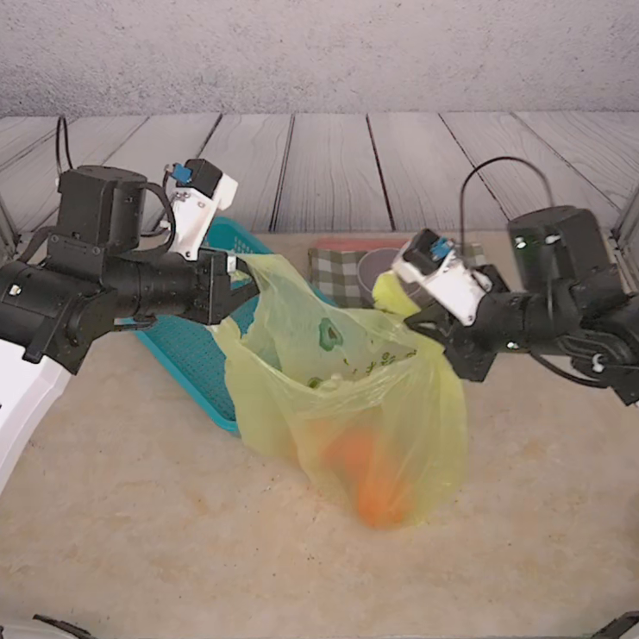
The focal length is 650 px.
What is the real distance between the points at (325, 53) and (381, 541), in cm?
71.1
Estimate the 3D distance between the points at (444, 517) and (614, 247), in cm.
66.7
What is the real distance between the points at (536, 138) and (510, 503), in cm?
60.6
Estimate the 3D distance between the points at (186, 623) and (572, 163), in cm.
96.5
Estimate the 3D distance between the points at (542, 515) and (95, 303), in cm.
71.0
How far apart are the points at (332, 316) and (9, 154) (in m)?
0.72
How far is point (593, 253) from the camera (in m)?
0.51
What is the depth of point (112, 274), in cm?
53.5
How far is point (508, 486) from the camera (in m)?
0.92
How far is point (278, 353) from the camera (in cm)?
76.6
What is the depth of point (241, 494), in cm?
91.0
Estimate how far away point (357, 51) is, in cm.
99.5
